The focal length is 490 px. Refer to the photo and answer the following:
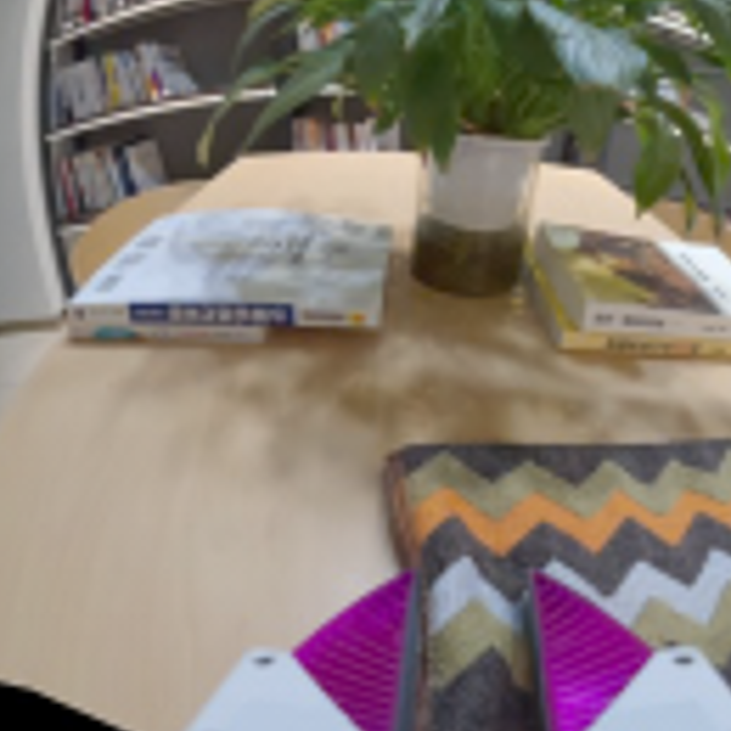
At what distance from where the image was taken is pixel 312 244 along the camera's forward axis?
1.314 feet

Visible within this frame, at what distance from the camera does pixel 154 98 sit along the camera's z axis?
4.931 ft

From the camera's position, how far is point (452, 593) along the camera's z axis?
0.581ft

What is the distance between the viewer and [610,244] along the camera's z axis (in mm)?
391

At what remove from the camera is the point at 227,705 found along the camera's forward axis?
8.0cm

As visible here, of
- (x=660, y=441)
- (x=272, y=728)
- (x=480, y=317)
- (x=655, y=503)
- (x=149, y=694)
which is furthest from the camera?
(x=480, y=317)

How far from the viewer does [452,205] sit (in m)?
0.36

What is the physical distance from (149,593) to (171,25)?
2071mm

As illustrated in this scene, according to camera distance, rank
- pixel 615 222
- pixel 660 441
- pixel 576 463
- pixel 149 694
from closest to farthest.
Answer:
pixel 149 694 → pixel 576 463 → pixel 660 441 → pixel 615 222

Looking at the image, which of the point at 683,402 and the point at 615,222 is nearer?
the point at 683,402

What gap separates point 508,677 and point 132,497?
20.2 centimetres

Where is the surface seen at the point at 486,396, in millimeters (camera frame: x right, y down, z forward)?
(73, 19, 292)

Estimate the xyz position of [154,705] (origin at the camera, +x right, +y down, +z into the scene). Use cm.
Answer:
(-9.6, 13.3, 14.9)

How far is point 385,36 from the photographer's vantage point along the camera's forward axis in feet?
0.68

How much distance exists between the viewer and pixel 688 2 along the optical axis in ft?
0.45

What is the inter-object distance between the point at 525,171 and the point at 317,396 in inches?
8.84

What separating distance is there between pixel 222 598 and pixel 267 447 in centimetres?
9.2

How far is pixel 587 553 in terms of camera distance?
0.19 meters

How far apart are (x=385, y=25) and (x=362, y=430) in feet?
0.72

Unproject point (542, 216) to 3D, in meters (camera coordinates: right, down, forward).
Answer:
(0.220, -0.195, 0.583)

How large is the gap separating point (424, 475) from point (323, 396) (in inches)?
3.58

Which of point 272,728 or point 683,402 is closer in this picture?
point 272,728

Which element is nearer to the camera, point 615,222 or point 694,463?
point 694,463
